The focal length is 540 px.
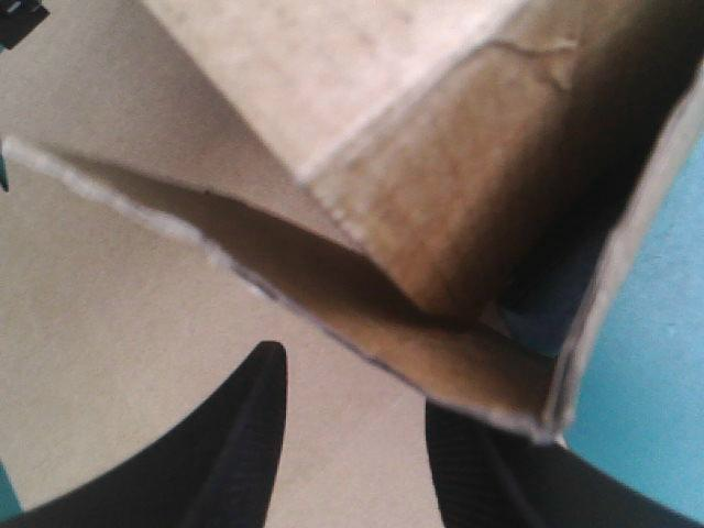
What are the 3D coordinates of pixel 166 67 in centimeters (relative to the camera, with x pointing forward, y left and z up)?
(32.4, 10.9, 10.1)

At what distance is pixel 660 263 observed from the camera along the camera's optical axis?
214 mm

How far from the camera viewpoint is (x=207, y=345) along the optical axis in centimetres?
28.3

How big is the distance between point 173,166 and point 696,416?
0.901ft

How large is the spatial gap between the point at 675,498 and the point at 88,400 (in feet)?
0.937

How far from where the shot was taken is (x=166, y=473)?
70 millimetres

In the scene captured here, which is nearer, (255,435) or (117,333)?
(255,435)

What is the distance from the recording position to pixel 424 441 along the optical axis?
235 millimetres

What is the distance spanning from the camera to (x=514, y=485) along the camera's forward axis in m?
0.069

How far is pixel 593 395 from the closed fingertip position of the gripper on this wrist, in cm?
13.6

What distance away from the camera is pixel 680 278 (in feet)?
0.692

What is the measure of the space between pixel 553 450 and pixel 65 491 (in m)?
0.311

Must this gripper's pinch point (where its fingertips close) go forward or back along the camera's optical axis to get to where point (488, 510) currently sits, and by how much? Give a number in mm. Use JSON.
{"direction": "back", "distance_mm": 47}

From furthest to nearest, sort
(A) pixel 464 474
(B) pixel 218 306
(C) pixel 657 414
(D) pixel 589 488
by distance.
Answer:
(B) pixel 218 306 → (C) pixel 657 414 → (A) pixel 464 474 → (D) pixel 589 488

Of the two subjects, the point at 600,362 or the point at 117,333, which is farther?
the point at 117,333

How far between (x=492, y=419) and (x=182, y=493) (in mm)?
48

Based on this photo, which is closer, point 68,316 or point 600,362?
point 600,362

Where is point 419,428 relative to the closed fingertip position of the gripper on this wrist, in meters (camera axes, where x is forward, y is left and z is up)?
(0.114, -0.029, -0.050)

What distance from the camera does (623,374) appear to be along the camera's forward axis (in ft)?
0.699

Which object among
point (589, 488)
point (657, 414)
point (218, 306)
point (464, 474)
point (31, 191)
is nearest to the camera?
point (589, 488)

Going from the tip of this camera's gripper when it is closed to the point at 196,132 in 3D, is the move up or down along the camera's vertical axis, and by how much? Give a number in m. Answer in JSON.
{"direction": "up", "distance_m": 0.092}

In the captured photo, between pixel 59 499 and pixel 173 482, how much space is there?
13 millimetres

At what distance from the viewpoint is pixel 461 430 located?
0.092 meters

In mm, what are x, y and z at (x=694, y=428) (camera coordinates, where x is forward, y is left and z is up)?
(202, -127, -70)

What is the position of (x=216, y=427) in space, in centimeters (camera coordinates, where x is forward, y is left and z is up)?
(8.3, 2.0, -2.9)

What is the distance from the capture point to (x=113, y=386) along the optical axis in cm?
30.1

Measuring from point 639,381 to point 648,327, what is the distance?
2.1 cm
